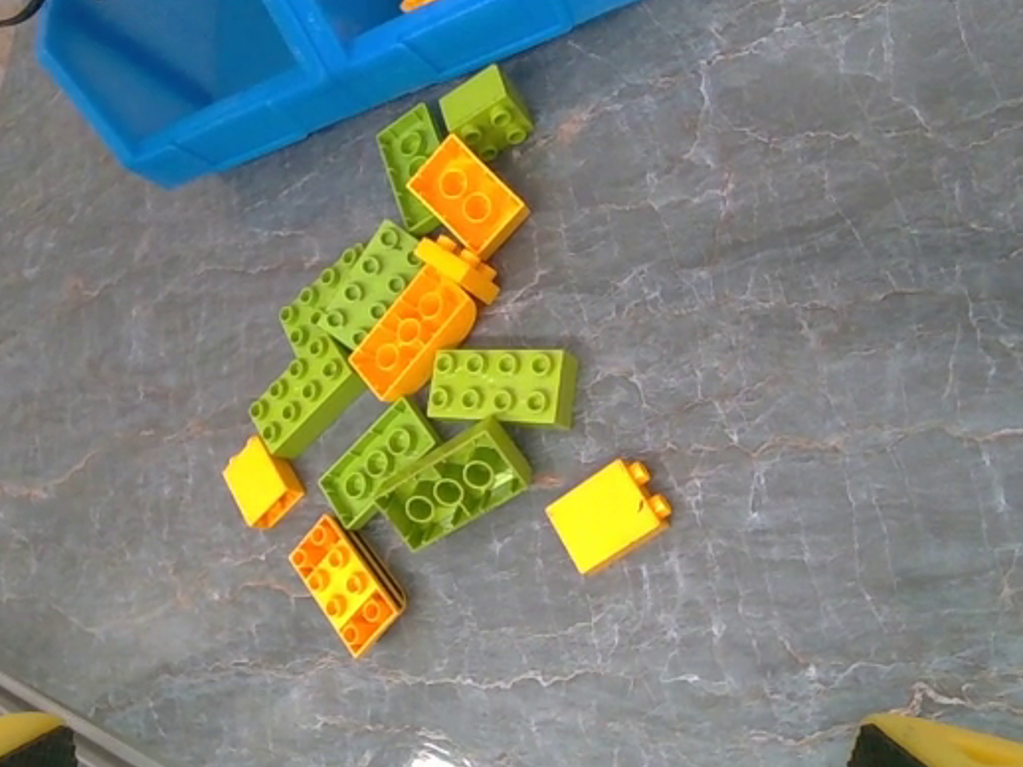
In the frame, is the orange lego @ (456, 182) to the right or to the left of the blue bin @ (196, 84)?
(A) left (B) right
B
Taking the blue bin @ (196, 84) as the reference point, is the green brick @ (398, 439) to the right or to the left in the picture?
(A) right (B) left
A
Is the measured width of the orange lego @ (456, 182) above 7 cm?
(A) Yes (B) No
B
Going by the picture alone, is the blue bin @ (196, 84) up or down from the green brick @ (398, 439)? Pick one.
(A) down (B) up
B
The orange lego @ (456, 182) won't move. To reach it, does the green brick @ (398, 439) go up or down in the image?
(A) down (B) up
B
